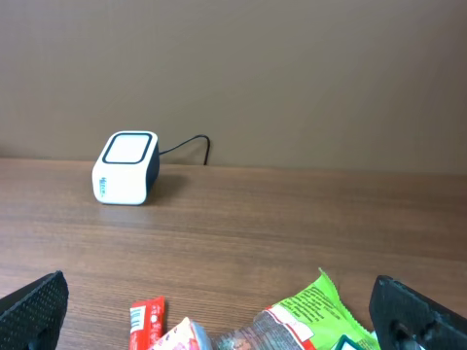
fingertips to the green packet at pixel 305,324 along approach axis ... 11.7 centimeters.
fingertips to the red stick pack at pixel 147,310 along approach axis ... 15.1 centimeters.
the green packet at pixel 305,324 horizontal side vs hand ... Right.
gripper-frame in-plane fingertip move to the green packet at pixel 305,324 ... Right: 7.2 centimeters, down: 15.5 centimeters.
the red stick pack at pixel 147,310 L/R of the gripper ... Left.
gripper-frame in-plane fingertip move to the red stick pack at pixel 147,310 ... Left: 7.1 centimeters, down: 17.7 centimeters.
